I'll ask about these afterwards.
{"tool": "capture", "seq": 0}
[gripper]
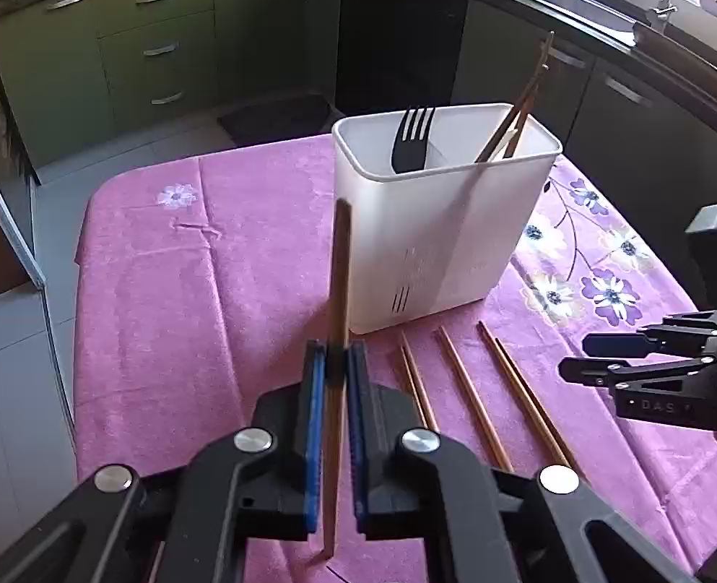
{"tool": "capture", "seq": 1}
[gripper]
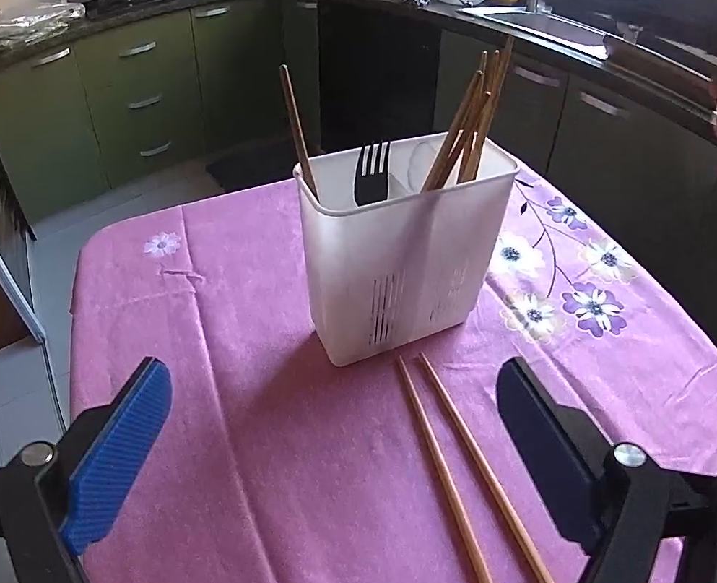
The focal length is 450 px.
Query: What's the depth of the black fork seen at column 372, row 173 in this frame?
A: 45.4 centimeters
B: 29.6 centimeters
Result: B
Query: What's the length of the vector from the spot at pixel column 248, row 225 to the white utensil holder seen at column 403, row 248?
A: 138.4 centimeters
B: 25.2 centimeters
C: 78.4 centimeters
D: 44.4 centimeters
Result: B
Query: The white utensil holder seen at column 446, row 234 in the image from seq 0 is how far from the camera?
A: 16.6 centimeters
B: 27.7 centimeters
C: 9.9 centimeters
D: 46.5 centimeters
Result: B
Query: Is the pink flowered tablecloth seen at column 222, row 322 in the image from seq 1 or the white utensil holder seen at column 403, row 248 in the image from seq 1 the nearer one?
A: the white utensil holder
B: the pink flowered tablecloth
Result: A
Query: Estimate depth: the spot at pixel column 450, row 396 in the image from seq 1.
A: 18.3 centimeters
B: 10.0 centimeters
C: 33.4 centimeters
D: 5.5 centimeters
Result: C
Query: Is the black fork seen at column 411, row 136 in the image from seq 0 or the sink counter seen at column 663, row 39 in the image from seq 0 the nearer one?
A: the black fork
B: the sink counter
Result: A
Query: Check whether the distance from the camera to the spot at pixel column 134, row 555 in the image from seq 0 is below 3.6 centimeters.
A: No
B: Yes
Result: A
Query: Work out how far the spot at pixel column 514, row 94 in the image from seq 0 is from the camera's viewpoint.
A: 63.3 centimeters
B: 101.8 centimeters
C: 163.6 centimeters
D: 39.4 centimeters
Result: B
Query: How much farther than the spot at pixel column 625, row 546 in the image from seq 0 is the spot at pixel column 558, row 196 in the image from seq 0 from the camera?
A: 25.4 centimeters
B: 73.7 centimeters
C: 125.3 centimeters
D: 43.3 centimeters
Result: D
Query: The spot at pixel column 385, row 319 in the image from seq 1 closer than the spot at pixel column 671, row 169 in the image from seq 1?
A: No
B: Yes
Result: B
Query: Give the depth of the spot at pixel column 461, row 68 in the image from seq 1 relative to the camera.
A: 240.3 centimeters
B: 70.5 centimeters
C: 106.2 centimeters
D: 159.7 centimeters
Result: C
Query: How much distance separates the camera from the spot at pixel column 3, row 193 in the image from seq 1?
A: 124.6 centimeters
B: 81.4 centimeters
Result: A
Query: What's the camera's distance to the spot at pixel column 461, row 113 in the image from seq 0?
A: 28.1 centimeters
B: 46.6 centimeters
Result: A
